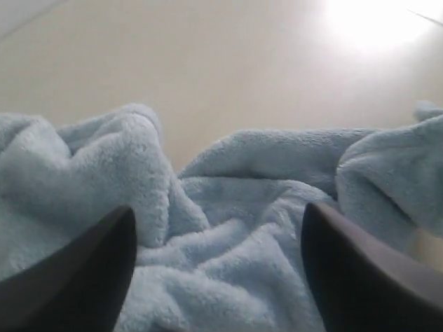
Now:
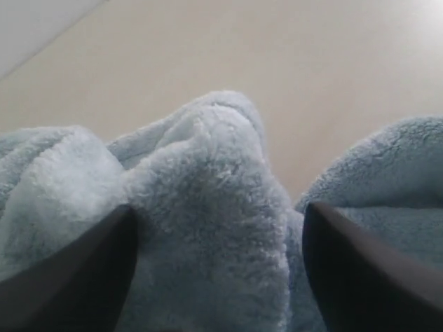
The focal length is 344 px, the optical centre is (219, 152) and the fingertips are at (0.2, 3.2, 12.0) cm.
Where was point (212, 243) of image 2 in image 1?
[130, 189]
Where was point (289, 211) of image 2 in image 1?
[170, 174]
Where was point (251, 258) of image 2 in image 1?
[151, 195]
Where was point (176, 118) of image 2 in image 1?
[108, 118]
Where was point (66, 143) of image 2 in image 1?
[36, 128]
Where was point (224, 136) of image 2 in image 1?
[139, 132]
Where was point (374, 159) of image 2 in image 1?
[220, 151]
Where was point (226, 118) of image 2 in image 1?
[140, 121]
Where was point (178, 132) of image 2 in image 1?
[111, 127]
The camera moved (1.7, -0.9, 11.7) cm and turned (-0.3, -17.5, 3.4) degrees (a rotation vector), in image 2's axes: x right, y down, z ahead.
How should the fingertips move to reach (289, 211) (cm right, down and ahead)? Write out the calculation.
In image 1: (170, 174)
Lens distortion: small
With the camera's turn undone = (170, 174) rotated by (0.3, 17.5, -3.4) degrees = (277, 172)
Shift in y = 172 - 211 = -39 px
Pixels from centre = 172 - 152 = 20 px
Depth = (focal length * move down - pixels from centre * move ahead) / shift = (344 * (-0.9) - 20 * 11.7) / (-39) = (-309.6 - 234) / (-39) = -543.6 / (-39) = 13.9 cm
Right of the camera = (x - centre x) * depth / focal length = (289 - 219) * 13.9 / 344 = 2.8 cm
Down from the camera = (y - centre y) * depth / focal length = (211 - 152) * 13.9 / 344 = 2.4 cm
Offset = (right, down, depth) - fingertips = (2.8, 2.4, 13.9) - (0.2, 3.2, 12.0) = (2.6, -0.8, 1.9) cm
Would closing now pinch that exact spot? no
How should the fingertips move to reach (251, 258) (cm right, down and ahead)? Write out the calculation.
In image 1: (151, 195)
Lens distortion: small
With the camera's turn undone = (151, 195) rotated by (0.3, 17.5, -3.4) degrees = (260, 193)
Shift in y = 193 - 258 = -65 px
Pixels from centre = 193 - 152 = 41 px
Depth = (focal length * move down - pixels from centre * move ahead) / shift = (344 * (-0.9) - 41 * 11.7) / (-65) = (-309.6 - 479.7) / (-65) = -789.3 / (-65) = 12.1 cm
Right of the camera = (x - centre x) * depth / focal length = (251 - 219) * 12.1 / 344 = 1.1 cm
Down from the camera = (y - centre y) * depth / focal length = (258 - 152) * 12.1 / 344 = 3.7 cm
Offset = (right, down, depth) - fingertips = (1.1, 3.7, 12.1) - (0.2, 3.2, 12.0) = (0.9, 0.5, 0.1) cm
Would closing now pinch that exact spot? yes
